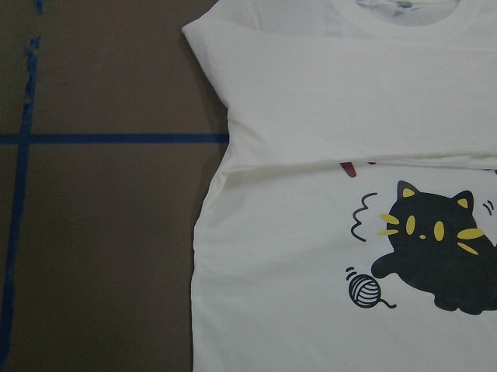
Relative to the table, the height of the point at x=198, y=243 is 0.000 meters.
